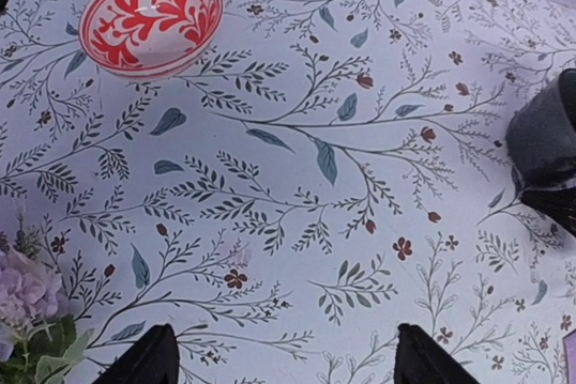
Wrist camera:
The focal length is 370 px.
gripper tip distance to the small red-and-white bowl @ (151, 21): 0.294 meters.
